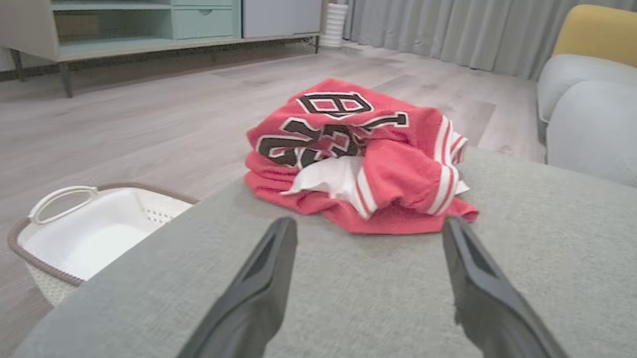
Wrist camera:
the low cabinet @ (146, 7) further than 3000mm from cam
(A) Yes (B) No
B
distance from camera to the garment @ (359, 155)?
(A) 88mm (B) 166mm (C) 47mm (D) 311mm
D
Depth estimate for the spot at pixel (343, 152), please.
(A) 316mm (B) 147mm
A
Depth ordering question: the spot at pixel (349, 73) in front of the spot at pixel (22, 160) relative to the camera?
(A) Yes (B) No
B
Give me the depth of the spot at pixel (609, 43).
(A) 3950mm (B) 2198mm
B
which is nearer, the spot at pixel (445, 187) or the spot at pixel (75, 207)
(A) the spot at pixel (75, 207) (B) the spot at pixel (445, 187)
B
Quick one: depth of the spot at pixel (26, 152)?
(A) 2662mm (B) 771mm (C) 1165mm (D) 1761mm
C
